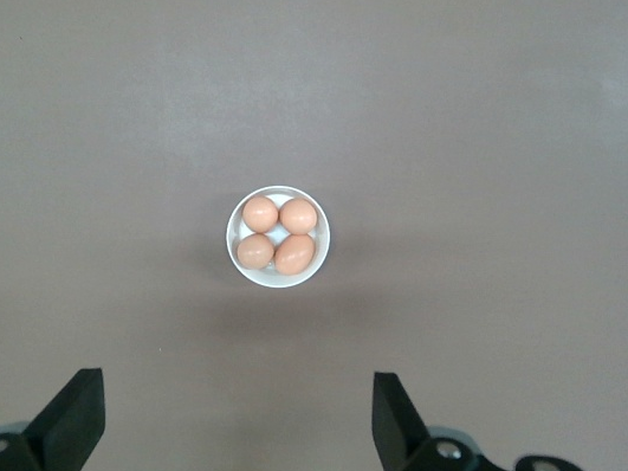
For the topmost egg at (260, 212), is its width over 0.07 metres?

No.

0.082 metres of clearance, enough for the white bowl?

No.

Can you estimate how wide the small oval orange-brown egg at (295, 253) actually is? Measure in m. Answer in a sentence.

To fit around the small oval orange-brown egg at (295, 253), the fingers should spread 0.044 metres.

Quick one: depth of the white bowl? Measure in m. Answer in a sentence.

The picture puts the white bowl at a depth of 0.544 metres.

